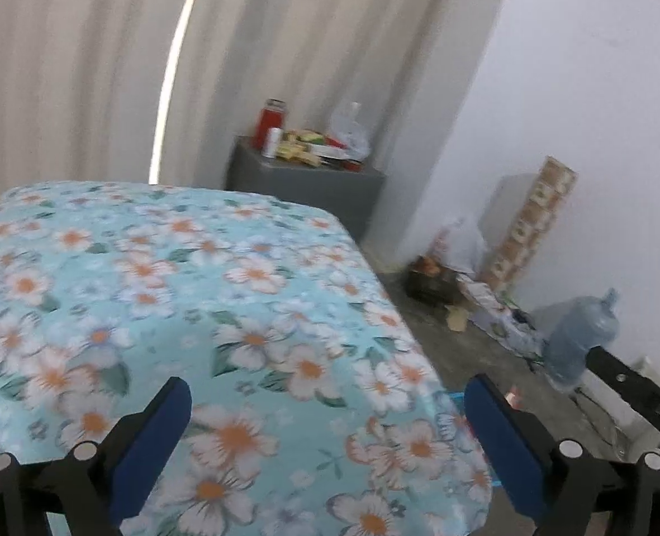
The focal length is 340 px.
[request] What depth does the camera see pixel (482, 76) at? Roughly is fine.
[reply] 45 in
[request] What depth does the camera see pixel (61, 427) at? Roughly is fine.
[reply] 7 in
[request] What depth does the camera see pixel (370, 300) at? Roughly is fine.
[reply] 19 in
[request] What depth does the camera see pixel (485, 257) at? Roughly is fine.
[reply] 64 in
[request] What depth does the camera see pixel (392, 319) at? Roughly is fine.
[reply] 18 in
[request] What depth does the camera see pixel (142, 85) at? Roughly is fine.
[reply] 35 in
